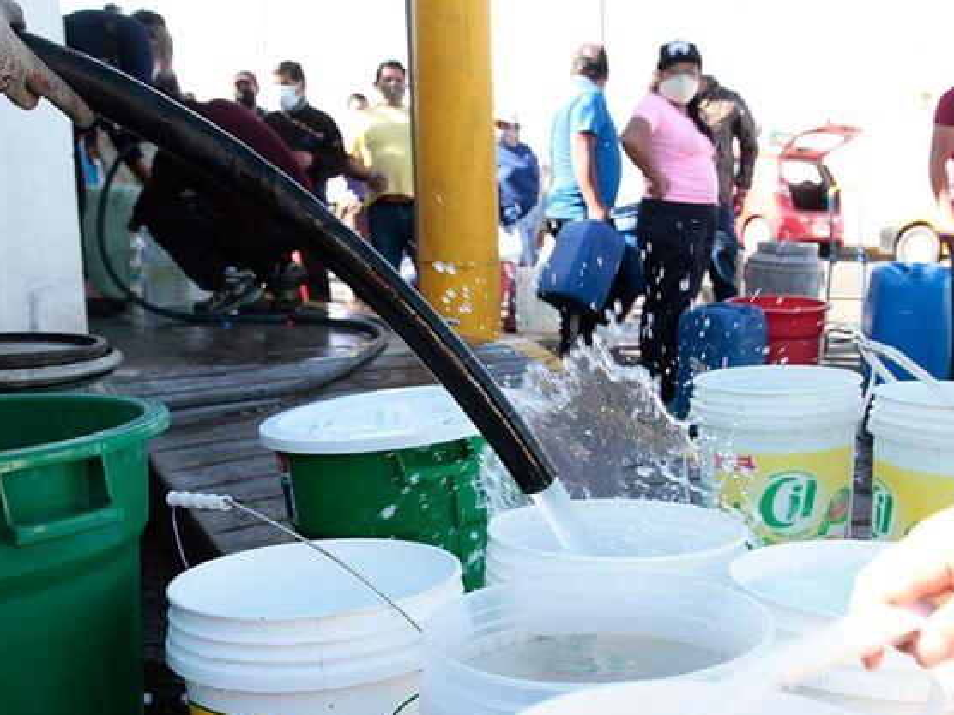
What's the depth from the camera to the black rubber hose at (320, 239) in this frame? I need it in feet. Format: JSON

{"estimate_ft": 5.1}

